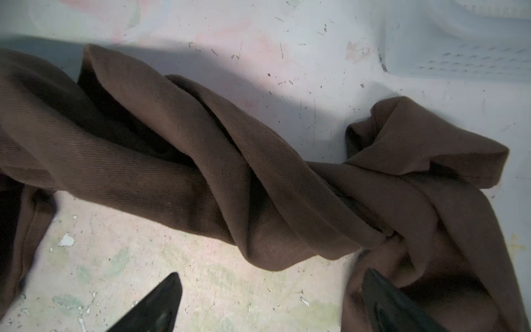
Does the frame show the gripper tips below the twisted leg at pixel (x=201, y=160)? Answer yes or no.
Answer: Yes.
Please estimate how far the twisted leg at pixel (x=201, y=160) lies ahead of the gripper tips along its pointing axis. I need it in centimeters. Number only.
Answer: 6.5
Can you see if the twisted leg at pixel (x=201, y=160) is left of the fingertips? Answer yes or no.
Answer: Yes.
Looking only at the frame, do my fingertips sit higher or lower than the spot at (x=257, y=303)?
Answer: Higher.
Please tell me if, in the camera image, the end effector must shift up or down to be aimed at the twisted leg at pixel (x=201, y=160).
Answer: up
